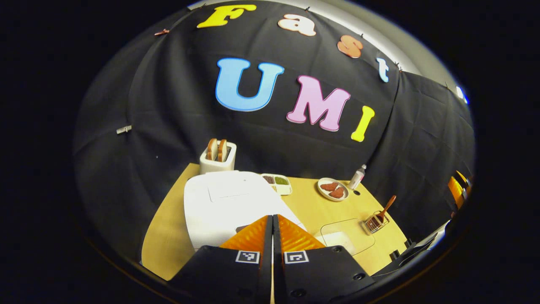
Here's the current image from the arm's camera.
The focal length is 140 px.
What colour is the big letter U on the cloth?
Light blue
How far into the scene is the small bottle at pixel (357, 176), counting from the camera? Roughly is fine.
0.73 m
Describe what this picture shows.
A fisheye view from a gripper with orange fingers shows a wooden table holding a white appliance with bread in it, a plate of food, a small bottle and other items, in front of a black cloth with colourful letters spelling "Fast UMI".
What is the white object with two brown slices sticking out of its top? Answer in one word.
Toaster
